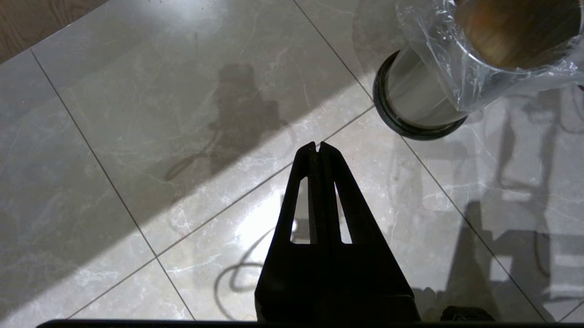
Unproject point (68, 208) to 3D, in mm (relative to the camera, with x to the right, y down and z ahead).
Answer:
(-504, 86, 655)

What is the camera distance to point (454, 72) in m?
0.395

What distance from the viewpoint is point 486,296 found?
0.625 meters

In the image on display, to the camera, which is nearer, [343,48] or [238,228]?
[238,228]

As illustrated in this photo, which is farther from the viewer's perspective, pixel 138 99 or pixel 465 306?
pixel 138 99

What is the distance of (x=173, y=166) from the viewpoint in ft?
2.189

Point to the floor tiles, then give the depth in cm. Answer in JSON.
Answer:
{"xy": [137, 137], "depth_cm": 67.8}

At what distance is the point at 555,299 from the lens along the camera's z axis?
62.4 centimetres

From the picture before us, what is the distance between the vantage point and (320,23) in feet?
2.405

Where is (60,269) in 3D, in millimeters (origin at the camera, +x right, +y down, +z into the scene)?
(-506, 216, 636)

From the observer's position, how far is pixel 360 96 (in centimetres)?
70.2

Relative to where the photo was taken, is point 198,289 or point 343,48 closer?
point 198,289

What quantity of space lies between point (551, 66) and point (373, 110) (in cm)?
35.0

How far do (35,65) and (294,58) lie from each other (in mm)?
630

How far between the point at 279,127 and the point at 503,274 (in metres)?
0.585

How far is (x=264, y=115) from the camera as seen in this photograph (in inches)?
27.25

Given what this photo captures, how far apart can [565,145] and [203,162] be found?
2.729ft

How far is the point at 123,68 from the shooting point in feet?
2.324
